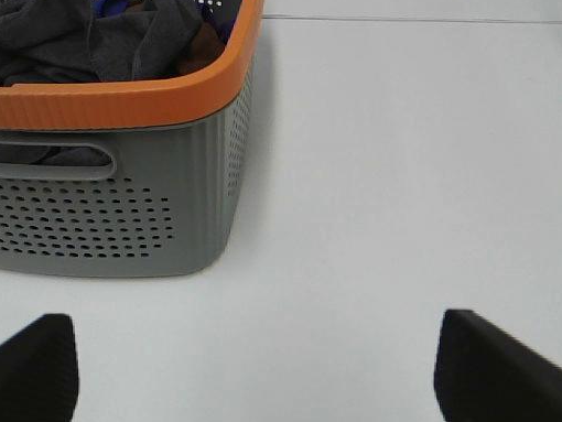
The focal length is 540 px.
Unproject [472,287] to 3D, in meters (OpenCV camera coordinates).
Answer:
(0.150, 0.060, 0.439)

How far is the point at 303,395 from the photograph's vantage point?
37.3cm

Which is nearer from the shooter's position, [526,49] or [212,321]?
[212,321]

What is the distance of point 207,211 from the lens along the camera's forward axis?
0.380 m

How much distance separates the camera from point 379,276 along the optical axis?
442 mm

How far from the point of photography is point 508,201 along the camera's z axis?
0.504 m

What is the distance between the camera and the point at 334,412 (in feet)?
1.201

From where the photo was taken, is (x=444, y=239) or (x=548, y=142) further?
(x=548, y=142)

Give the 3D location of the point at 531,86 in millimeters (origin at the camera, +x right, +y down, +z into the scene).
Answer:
(279, -139, 625)

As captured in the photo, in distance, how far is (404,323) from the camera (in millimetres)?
414

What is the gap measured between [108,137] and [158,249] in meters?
0.117

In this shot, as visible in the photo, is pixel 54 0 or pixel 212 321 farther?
pixel 54 0

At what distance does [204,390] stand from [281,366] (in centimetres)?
5.6

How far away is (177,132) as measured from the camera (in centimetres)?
30.8

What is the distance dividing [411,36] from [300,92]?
185mm

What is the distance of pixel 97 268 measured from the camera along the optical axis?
0.410 meters

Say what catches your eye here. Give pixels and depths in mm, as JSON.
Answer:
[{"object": "dark charcoal-grey towel", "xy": [72, 35], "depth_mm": 461}]

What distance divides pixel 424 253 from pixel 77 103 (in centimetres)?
30.2
